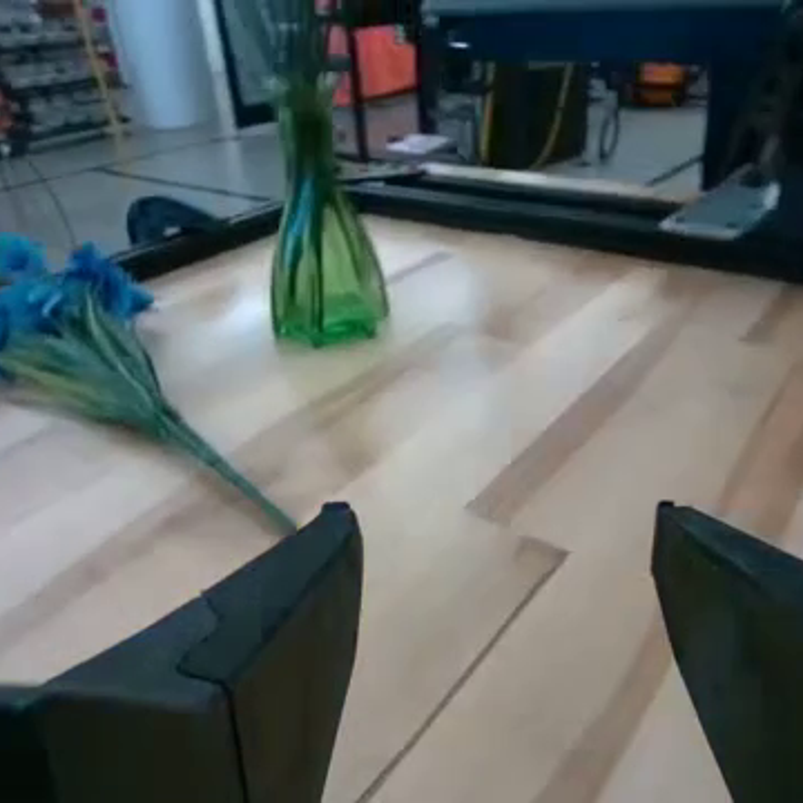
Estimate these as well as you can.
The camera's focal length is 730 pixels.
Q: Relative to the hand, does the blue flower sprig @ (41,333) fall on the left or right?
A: Left.
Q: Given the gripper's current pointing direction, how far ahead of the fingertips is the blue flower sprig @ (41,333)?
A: 25.6 cm.
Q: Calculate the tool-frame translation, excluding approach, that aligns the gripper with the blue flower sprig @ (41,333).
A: 21.5 cm to the left / 3.3 cm down.
